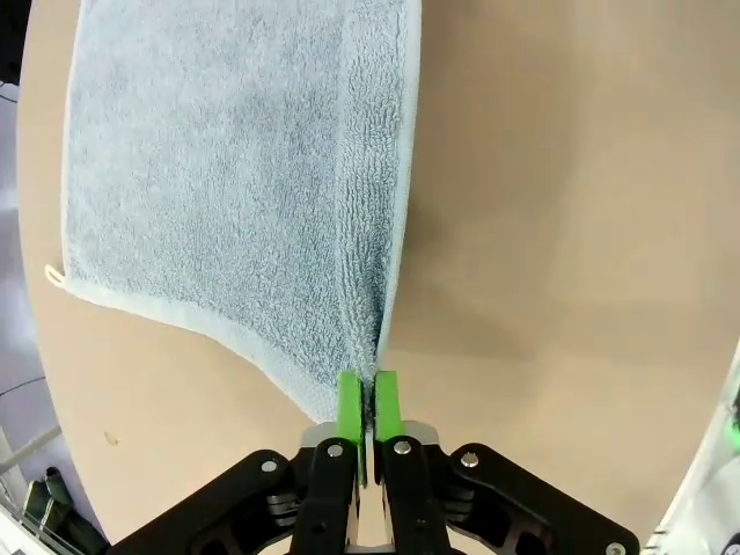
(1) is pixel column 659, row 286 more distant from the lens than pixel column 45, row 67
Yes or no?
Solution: No
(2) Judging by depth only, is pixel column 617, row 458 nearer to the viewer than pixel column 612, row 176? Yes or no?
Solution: No
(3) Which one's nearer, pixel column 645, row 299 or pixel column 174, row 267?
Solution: Pixel column 645, row 299
